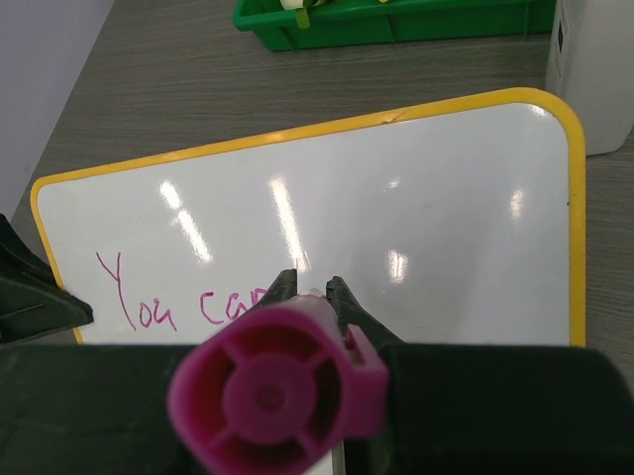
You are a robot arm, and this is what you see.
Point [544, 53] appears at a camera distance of 32.9cm.
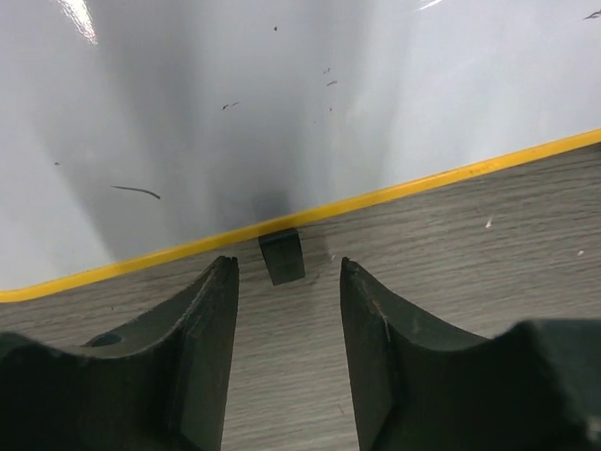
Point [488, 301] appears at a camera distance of 18.1cm.
